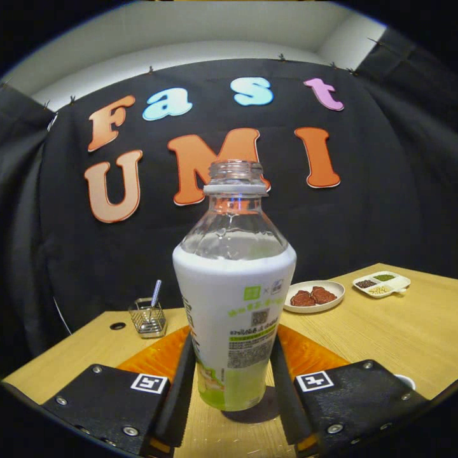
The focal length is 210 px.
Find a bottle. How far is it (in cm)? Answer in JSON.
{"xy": [233, 305], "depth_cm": 8.2}
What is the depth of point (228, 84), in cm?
70.2
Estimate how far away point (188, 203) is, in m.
0.674
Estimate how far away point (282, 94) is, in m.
0.708
